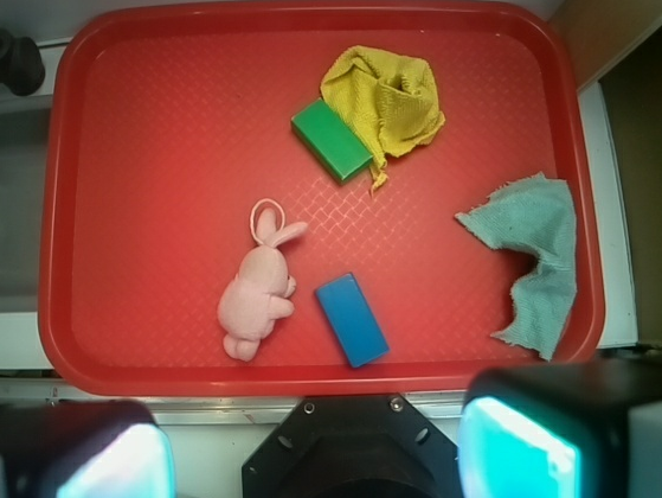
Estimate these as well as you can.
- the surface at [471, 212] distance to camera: 0.291 m
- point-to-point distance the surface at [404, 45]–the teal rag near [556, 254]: 0.196 m
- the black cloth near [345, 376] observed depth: No black cloth visible
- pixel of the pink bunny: [255, 298]
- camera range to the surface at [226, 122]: 0.292 m
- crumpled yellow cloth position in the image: [389, 97]
